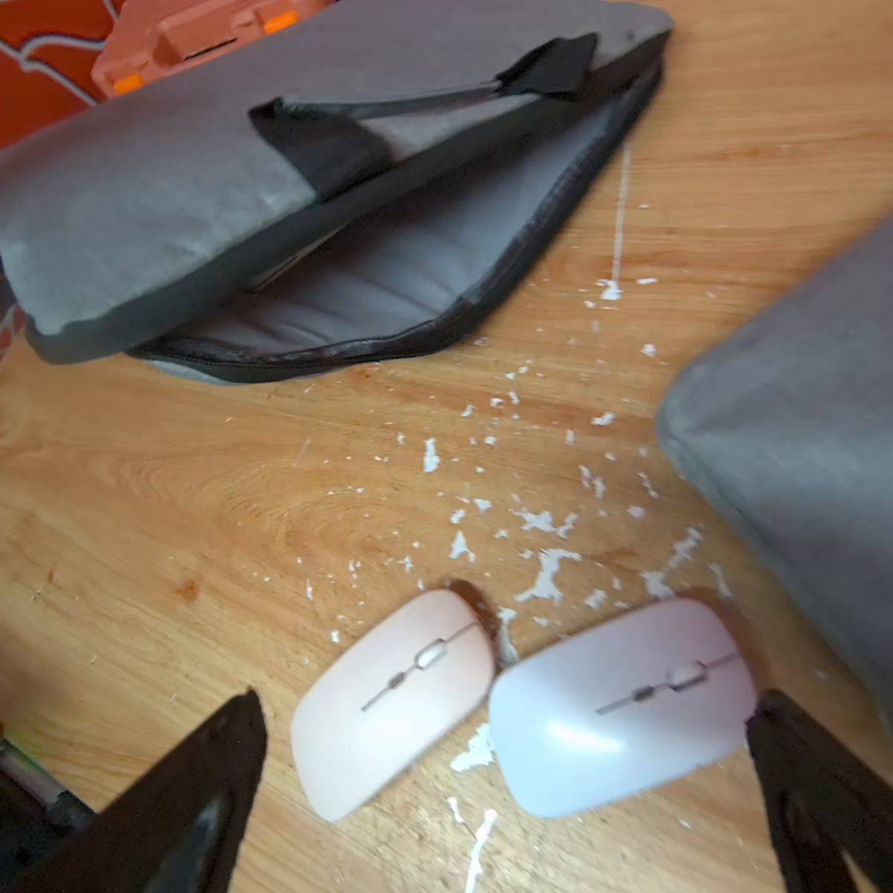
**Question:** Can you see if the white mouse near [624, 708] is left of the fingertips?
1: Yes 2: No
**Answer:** 2: No

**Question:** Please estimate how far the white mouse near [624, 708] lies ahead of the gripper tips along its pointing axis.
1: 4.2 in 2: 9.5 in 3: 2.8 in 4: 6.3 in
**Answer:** 3: 2.8 in

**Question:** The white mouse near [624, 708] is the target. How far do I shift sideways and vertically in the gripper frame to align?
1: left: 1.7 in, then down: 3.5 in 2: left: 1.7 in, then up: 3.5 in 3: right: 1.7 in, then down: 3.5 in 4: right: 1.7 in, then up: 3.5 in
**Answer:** 3: right: 1.7 in, then down: 3.5 in

